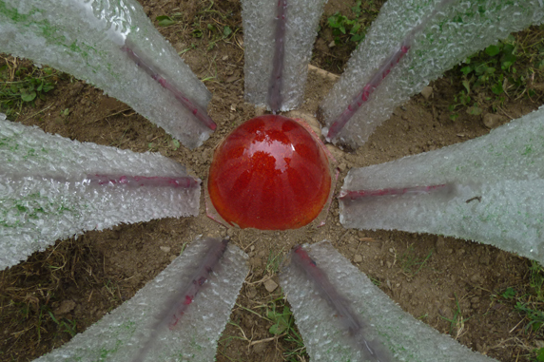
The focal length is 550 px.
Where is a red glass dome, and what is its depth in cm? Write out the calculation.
Location: (269, 175)
Edges: (207, 181), (329, 169)
Span in the image = √((329 - 207)² + (181 - 169)²) = 123 px
Real span ≈ 19.5 cm
Distance from the camera = focal length × real span / span in the image = 550 × 19.5 / 123 = 87.2 cm
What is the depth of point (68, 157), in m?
0.745
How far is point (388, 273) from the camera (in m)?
1.029
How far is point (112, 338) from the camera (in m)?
0.725
